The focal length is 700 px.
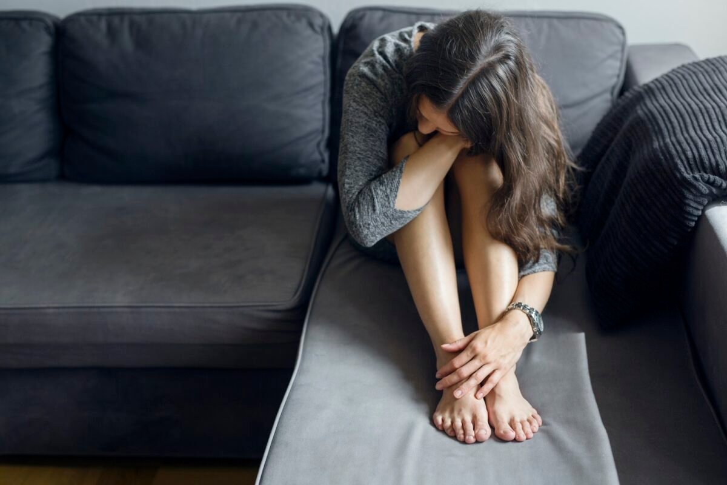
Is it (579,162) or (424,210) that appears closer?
(424,210)

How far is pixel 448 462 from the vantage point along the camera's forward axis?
931 millimetres

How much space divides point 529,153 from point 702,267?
329 mm

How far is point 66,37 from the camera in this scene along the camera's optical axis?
66.2 inches

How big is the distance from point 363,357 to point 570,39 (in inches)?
35.2

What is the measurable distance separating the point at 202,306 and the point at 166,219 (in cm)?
37

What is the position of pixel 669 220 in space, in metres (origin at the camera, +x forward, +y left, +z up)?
(1.08, -0.47, 0.03)

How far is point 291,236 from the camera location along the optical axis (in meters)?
1.46

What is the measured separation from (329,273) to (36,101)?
905 mm

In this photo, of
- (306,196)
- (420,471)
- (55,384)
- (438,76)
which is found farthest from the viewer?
(306,196)

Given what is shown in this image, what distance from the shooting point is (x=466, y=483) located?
0.89 metres

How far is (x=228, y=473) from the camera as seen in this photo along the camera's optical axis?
1.39 meters

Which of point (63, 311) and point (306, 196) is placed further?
point (306, 196)

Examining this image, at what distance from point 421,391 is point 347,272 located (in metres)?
0.34

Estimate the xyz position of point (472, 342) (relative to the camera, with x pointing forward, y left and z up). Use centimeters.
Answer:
(109, -17, -16)

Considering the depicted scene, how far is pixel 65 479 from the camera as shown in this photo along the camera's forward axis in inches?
54.9

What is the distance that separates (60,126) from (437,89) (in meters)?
1.09

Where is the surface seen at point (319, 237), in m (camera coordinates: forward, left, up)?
(1.47, 0.09, 0.01)

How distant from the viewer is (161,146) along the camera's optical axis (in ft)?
5.41

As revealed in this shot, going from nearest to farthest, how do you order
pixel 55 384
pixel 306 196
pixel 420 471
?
pixel 420 471, pixel 55 384, pixel 306 196

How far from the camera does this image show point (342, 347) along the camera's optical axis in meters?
1.15

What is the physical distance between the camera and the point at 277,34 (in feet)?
5.35

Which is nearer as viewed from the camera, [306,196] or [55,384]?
[55,384]
